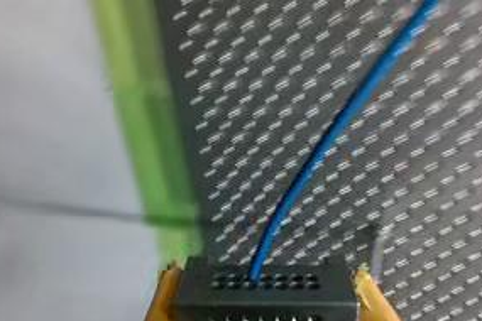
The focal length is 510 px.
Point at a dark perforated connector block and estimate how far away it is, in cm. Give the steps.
Pixel: (293, 306)
Edge pixels: (175, 299), (356, 299)
Size in pixels = 356 - 175 = 181 px
Actual size ≈ 4.4 cm
Depth = focal length · actual size / size in pixels = 510 · 4.4 / 181 = 12.4 cm
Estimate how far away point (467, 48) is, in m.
0.31
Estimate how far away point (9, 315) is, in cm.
60.5
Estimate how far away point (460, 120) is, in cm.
33.4
